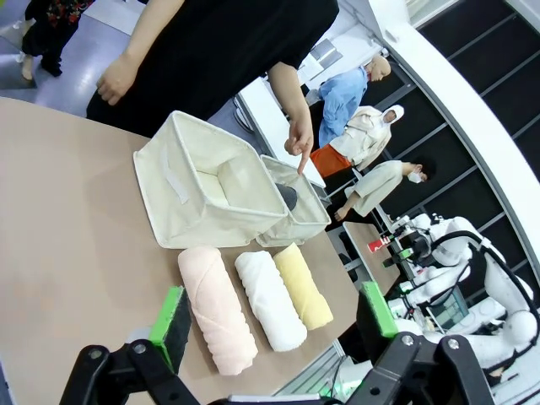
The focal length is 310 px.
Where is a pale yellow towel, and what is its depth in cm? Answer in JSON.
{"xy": [312, 307], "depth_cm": 69.5}
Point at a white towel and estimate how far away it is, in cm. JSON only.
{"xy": [271, 303], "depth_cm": 57.4}
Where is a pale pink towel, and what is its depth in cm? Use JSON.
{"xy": [216, 307], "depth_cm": 45.1}
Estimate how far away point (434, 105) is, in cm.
361.2
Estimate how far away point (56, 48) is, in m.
1.15
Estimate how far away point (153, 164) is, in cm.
53.8
